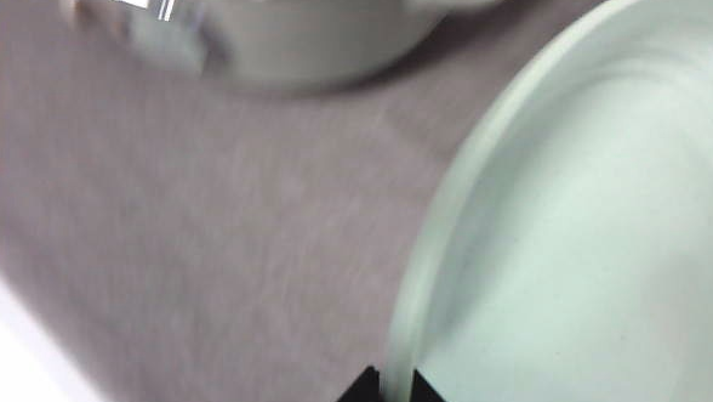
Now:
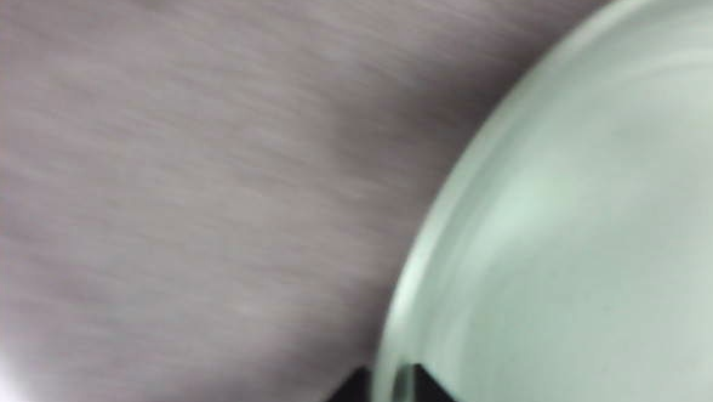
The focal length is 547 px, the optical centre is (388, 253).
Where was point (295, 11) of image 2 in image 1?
[169, 201]
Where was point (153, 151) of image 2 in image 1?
[123, 263]
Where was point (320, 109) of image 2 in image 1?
[185, 233]
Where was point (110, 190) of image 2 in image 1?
[109, 281]
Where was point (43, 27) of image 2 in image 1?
[79, 227]
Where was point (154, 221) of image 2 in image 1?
[127, 290]
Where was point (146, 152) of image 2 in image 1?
[121, 264]
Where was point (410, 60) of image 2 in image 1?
[216, 207]
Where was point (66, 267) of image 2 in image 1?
[95, 315]
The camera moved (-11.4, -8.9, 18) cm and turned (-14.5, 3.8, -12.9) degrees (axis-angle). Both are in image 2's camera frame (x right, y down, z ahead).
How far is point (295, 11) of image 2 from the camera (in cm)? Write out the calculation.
Match in image 1: (169, 201)
Lens distortion: small
With the camera's turn undone = (169, 201) rotated by (14.5, -3.8, 12.9) degrees = (144, -7)
Parallax in x = 144 - 295 = -151 px
Pixels from centre = 144 - 388 = -244 px
Depth = (focal length * move right - pixels from centre * move ahead) / parallax = (547 * (-11.4) - (-244) * 18) / (-151) = (-6235.8 - (-4392)) / (-151) = -1843.8 / (-151) = 12.2 cm
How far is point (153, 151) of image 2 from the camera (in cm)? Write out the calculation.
Match in image 1: (123, 263)
Lens distortion: small
With the camera's turn undone = (123, 263) rotated by (14.5, -3.8, 12.9) degrees = (85, 51)
Parallax in y = 51 - 151 = -100 px
Pixels from centre = 51 - 253 = -202 px
Depth = (focal length * move down - pixels from centre * move ahead) / parallax = (547 * (-8.9) - (-202) * 18) / (-100) = (-4868.3 - (-3636)) / (-100) = -1232.3 / (-100) = 12.3 cm
